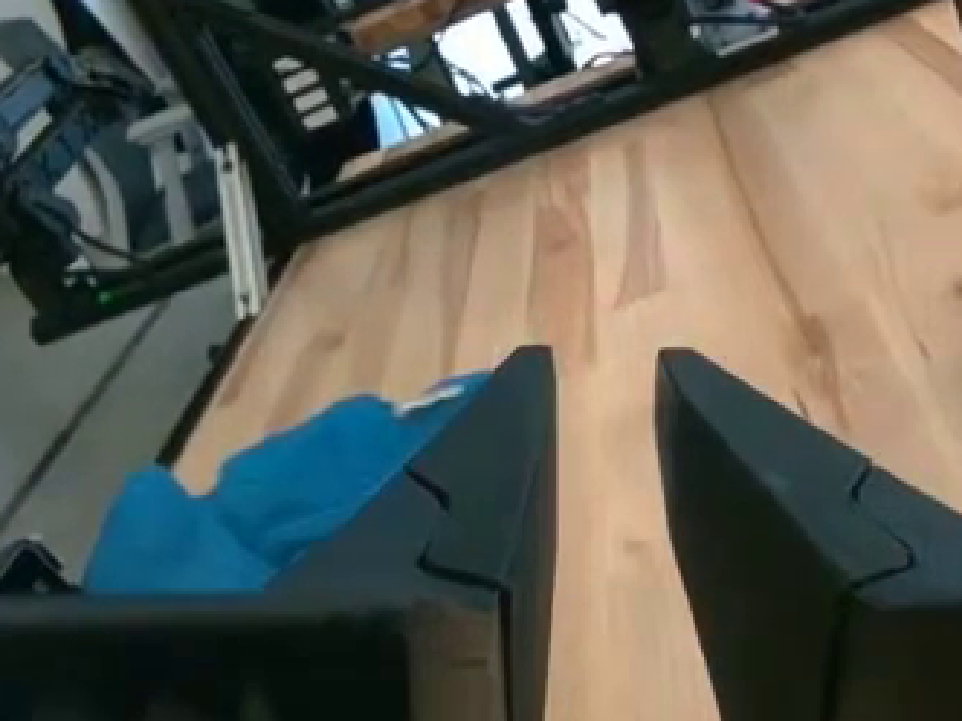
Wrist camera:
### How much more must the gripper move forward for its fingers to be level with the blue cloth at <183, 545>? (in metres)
0.261

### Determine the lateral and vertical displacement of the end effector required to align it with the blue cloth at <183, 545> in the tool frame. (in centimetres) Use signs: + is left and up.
[17.6, -23.8]

